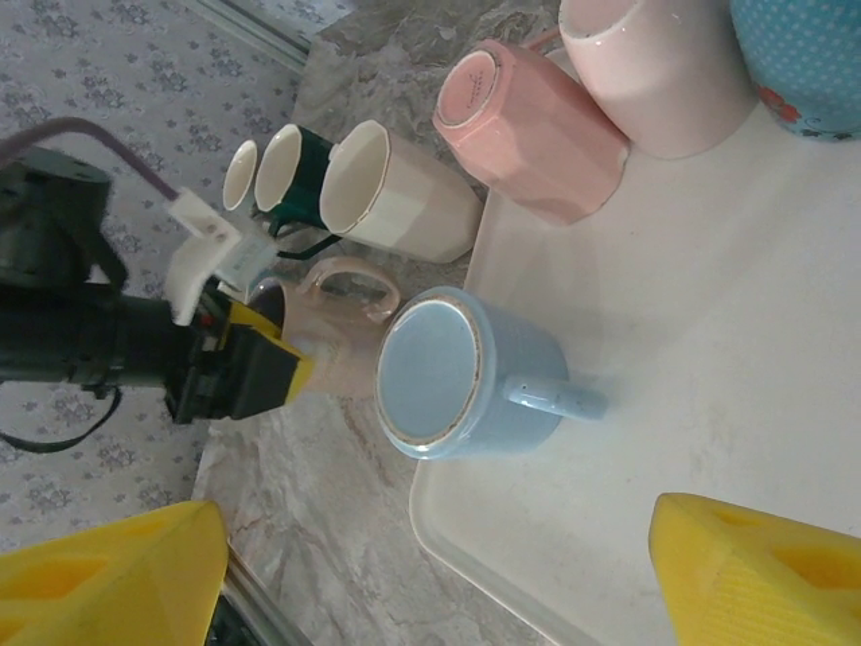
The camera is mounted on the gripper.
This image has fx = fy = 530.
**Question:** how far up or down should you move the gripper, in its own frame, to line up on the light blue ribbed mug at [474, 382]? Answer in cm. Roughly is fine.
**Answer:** down: 8 cm

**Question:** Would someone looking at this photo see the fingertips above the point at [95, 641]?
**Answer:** yep

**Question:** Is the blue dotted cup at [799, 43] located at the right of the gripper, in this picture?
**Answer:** yep

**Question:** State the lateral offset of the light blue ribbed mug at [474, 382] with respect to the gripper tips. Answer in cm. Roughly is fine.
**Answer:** right: 2 cm

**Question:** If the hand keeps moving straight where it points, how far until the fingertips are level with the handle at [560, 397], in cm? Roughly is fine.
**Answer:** 15 cm

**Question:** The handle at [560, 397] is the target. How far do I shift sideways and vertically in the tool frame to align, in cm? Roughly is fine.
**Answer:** right: 6 cm and down: 7 cm

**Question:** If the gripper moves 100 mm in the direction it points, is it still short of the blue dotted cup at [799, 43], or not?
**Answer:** yep

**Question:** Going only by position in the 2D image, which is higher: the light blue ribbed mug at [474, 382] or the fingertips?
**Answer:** the light blue ribbed mug at [474, 382]

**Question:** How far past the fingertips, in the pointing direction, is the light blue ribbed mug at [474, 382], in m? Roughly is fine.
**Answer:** 0.17 m

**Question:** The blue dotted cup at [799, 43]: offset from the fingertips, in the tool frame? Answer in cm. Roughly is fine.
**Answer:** right: 15 cm, up: 8 cm and forward: 16 cm

